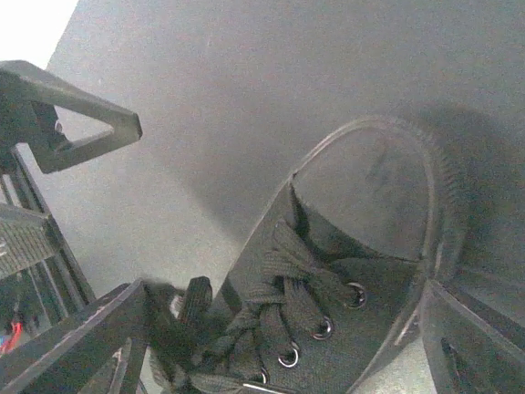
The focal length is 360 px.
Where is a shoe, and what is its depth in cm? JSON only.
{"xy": [313, 309], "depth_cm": 12.9}
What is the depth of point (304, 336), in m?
0.131
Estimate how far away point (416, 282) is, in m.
0.128
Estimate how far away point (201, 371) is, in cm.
13.8
